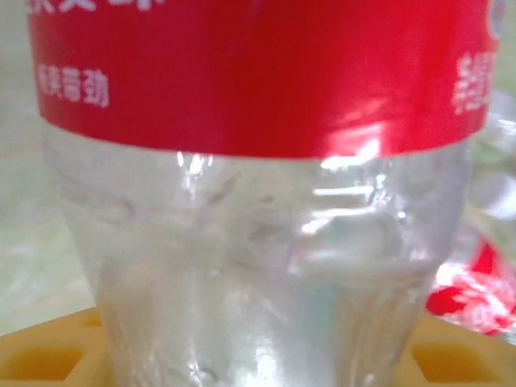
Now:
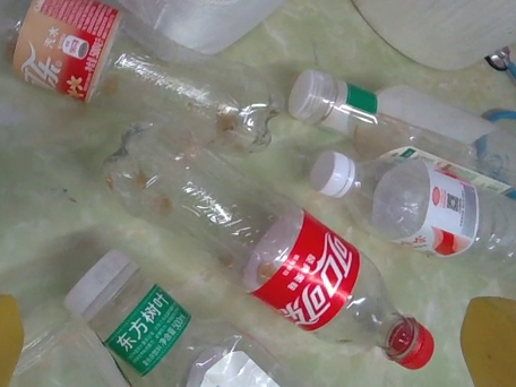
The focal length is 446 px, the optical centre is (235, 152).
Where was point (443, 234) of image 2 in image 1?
out of view
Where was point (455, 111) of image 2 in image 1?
out of view
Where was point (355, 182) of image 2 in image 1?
out of view
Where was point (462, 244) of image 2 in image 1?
out of view
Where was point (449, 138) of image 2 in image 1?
out of view
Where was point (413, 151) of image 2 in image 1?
out of view
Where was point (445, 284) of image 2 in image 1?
out of view
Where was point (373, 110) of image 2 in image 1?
out of view
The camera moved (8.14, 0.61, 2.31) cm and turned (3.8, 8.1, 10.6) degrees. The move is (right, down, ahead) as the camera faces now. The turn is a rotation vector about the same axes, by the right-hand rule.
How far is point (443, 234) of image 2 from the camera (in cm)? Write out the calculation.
Match in image 1: out of view, so can't triangulate
Estimated depth ≈ 31.8 cm
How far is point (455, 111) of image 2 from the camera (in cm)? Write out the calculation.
Match in image 1: out of view, so can't triangulate
Estimated depth ≈ 37.9 cm
